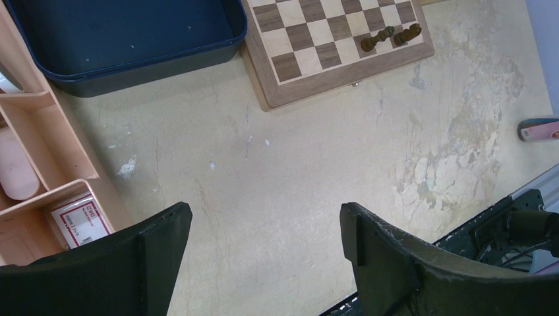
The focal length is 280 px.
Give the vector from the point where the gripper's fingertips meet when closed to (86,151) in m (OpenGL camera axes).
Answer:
(-0.162, 0.033, -0.094)

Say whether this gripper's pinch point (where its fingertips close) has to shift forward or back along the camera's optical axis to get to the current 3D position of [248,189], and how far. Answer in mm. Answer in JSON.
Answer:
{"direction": "forward", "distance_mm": 186}

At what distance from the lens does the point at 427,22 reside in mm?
459

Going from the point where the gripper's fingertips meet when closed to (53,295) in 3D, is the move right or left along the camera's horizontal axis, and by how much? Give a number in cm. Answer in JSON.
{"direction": "left", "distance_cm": 4.0}

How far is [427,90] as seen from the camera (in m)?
0.452

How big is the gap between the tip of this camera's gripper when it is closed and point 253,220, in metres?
0.194

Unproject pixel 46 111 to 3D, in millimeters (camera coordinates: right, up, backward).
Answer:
(-214, 44, -252)

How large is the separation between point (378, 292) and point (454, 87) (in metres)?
0.487

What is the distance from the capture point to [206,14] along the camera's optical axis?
32.3cm

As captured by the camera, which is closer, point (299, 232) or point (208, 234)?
point (208, 234)

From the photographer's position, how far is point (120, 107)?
28.7cm

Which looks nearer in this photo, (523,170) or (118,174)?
(118,174)

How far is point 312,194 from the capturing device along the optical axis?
0.365 meters

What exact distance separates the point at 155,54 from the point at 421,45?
1.197ft

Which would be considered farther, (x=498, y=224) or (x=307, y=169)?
(x=498, y=224)

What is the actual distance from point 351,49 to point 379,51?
0.152 feet

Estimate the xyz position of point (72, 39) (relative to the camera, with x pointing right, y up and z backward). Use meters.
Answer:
(-0.205, 0.118, -0.273)

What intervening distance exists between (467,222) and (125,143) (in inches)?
20.55

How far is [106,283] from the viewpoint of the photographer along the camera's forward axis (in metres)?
0.075

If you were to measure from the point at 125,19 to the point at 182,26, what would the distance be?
56mm

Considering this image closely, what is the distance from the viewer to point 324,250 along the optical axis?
36.9 centimetres

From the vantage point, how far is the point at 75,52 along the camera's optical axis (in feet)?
0.895

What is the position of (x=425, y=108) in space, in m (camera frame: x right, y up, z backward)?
(0.226, 0.082, -0.448)

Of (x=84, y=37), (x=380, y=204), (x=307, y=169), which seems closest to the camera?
(x=84, y=37)

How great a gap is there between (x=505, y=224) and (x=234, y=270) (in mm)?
474

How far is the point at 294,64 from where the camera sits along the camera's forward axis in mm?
336

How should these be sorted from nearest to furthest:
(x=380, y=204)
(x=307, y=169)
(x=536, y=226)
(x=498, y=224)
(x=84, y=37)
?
(x=84, y=37)
(x=307, y=169)
(x=380, y=204)
(x=536, y=226)
(x=498, y=224)
